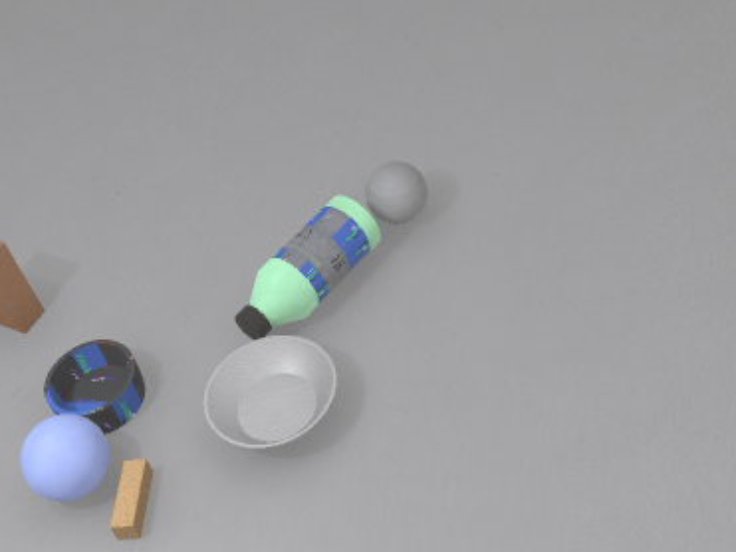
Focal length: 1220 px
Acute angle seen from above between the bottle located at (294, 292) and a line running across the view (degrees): 50 degrees
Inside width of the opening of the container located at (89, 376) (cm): 6.9 cm
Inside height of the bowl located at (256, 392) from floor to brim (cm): 2.4 cm
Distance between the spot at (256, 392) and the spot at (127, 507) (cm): 13.7 cm
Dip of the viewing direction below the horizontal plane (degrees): 48 degrees
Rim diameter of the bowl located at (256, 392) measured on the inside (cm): 10.3 cm
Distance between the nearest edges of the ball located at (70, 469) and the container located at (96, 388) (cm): 0.6 cm
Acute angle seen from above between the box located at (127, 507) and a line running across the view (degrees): 88 degrees
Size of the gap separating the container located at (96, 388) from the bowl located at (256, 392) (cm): 6.5 cm
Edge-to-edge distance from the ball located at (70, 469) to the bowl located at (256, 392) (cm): 7.9 cm
